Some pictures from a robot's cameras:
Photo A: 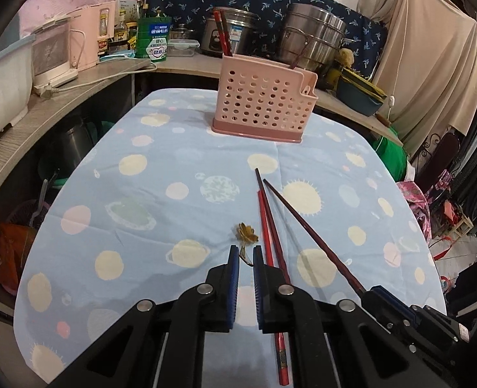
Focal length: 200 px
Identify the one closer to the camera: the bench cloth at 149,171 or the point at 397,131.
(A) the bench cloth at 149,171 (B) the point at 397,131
(A) the bench cloth at 149,171
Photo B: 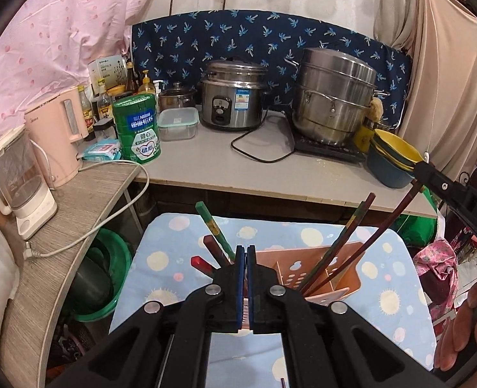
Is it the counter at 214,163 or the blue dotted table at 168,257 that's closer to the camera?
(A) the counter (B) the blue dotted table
(B) the blue dotted table
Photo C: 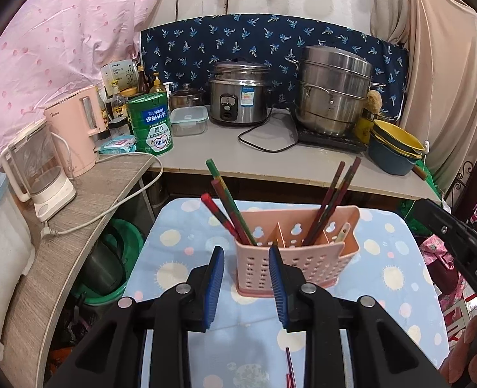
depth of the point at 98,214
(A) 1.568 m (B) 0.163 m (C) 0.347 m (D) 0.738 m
(C) 0.347 m
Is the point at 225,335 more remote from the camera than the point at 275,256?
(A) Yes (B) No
(A) Yes
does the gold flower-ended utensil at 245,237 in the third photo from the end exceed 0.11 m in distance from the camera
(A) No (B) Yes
(B) Yes
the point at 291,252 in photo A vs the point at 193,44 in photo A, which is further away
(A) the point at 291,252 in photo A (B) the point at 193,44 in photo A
(B) the point at 193,44 in photo A
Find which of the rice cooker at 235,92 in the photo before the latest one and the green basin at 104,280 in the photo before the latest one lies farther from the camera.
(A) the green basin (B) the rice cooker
(B) the rice cooker
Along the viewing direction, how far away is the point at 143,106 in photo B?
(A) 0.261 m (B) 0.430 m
(B) 0.430 m
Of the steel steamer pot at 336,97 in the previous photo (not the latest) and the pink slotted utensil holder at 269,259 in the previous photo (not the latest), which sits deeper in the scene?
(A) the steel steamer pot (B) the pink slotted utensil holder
(A) the steel steamer pot
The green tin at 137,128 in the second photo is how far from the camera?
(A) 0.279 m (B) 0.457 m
(B) 0.457 m
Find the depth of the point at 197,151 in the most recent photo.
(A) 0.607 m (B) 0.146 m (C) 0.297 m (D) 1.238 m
(A) 0.607 m
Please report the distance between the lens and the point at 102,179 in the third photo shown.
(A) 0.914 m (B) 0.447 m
(B) 0.447 m
